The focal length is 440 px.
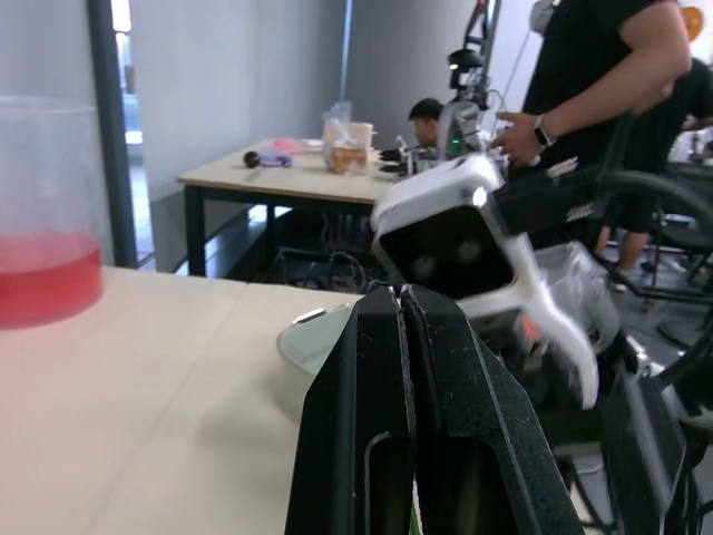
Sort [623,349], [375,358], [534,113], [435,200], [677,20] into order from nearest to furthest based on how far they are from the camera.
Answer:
[375,358] → [435,200] → [623,349] → [677,20] → [534,113]

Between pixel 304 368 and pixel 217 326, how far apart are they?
0.762 ft

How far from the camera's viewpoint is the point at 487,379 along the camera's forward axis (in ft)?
0.215

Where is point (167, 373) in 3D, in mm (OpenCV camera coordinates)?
(-212, 115, 483)

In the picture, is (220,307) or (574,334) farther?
(220,307)

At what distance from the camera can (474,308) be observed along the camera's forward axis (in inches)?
6.54

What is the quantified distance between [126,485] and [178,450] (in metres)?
0.047

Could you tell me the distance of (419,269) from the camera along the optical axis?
16.7cm

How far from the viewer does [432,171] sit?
16.3 centimetres

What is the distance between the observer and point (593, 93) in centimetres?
99.4

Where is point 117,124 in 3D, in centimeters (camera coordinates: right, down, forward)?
(-60.9, -36.0, 109.9)

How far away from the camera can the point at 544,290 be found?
0.165 meters

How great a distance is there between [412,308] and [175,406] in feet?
1.394

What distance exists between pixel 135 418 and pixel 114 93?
0.940m

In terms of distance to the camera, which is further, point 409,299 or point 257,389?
point 257,389

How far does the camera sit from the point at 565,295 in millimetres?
258

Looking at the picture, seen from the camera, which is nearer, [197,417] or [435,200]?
[435,200]

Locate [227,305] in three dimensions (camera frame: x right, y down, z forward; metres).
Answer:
(-0.194, 0.054, 0.644)

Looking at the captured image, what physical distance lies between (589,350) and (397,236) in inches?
3.24

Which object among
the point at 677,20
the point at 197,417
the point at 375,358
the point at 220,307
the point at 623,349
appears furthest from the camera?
the point at 677,20

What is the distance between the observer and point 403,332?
76 mm

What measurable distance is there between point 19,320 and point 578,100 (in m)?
1.117

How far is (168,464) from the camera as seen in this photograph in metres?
0.371
